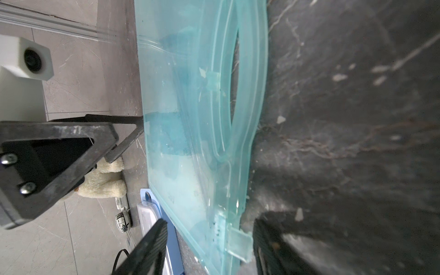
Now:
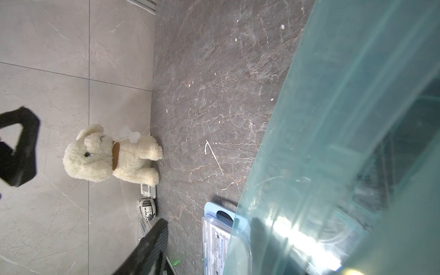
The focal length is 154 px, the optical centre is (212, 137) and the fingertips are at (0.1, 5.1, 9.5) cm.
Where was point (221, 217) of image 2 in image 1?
[147, 197]
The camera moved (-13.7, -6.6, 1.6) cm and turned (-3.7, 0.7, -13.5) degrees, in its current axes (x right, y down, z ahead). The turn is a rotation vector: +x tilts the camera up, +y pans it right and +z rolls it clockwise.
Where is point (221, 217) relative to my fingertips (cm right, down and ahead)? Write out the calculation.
Match in image 1: (147, 197)
Lens distortion: small
Corrected for the turn = (147, 197) rotated by (3.7, -0.7, 13.5) degrees = (135, 170)
Disparity in x = 135 − 221 = -86 px
Pixels from centre = 135 − 212 = -77 px
Depth = (focal length × move right − pixels from centre × move ahead) / disparity = (154 × (-13.7) − (-77) × 1.6) / (-86) = (-2109.8 − (-123.2)) / (-86) = -1986.6 / (-86) = 23.1 cm
Right of the camera ≈ 1.5 cm
Down from the camera ≈ 11.1 cm
Offset = (right, down, depth) − fingertips = (1.5, 11.1, 23.1) − (0.1, 5.1, 9.5) = (1.4, 6.0, 13.6) cm
Between the fingers? no
